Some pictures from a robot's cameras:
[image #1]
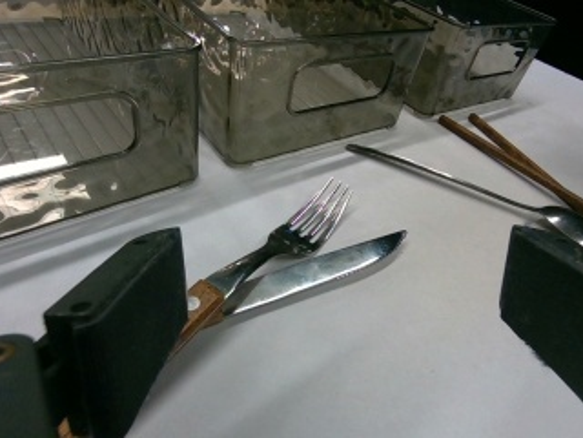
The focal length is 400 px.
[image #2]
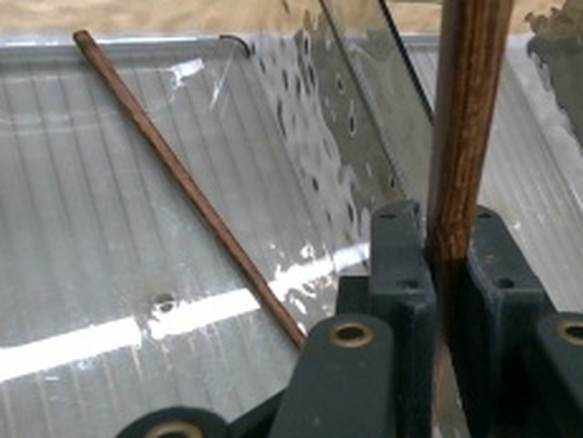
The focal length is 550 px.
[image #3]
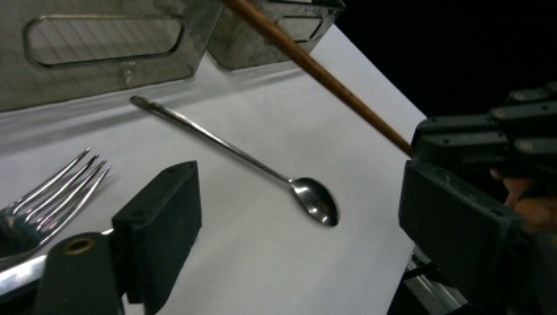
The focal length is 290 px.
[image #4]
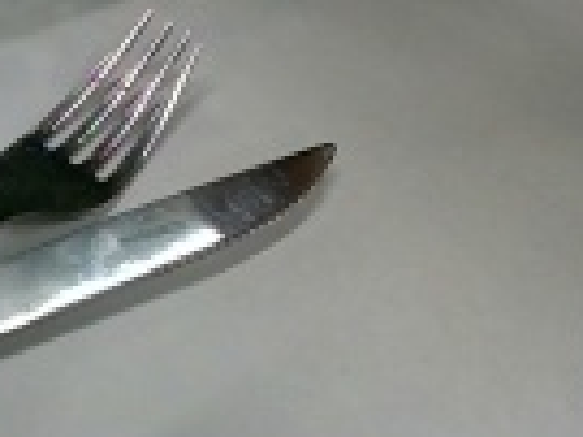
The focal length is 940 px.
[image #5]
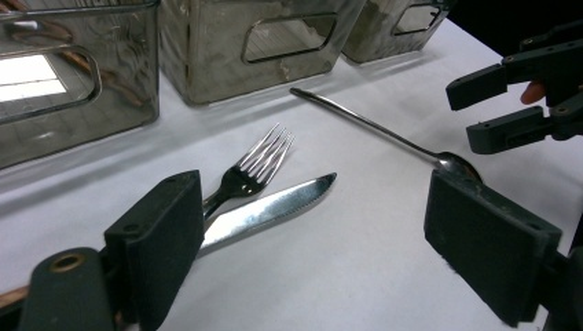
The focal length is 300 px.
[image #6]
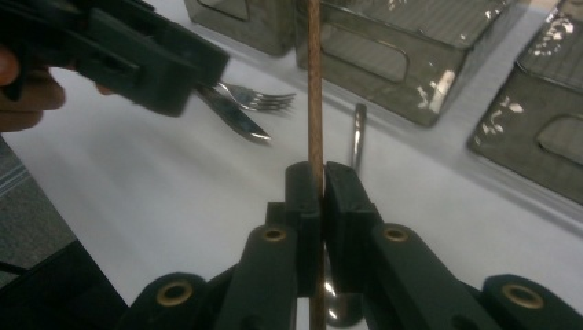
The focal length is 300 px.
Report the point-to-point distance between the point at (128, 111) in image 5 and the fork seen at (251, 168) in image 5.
The distance is about 0.077 m.
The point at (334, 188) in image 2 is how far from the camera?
Depth: 0.239 m.
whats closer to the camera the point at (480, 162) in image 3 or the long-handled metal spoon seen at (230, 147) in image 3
That's the point at (480, 162) in image 3.
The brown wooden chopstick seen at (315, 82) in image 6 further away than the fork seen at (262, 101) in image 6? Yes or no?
No.
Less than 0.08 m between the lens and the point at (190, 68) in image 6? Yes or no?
No.
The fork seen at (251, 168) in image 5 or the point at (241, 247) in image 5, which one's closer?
The point at (241, 247) in image 5 is the nearer one.
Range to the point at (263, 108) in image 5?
It's about 0.229 m away.
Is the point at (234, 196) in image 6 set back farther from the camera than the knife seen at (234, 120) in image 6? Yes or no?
No.
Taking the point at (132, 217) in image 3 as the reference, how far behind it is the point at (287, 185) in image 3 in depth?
0.167 m farther.
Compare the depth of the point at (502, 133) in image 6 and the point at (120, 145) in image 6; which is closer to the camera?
I'd say the point at (502, 133) in image 6.
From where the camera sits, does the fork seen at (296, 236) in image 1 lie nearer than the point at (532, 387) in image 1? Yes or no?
No.
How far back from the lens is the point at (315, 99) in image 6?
It's about 0.109 m away.
